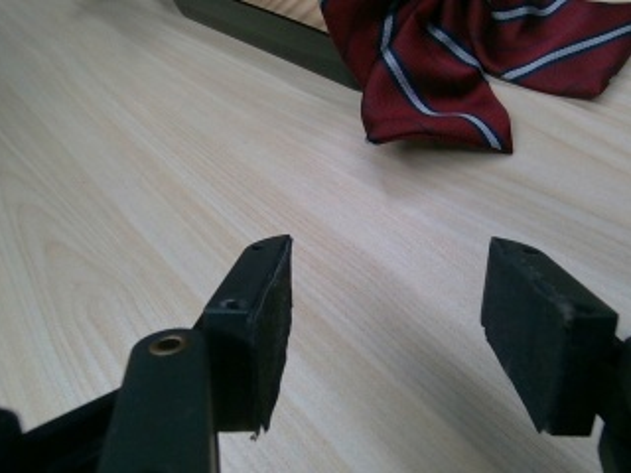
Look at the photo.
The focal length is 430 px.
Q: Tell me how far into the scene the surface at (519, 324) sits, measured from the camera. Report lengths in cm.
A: It's 8.0 cm away.
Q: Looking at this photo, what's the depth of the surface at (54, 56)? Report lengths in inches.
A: Maybe 13.1 in.
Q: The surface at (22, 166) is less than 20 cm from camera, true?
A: no
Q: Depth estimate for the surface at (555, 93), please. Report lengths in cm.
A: Depth: 17.8 cm.
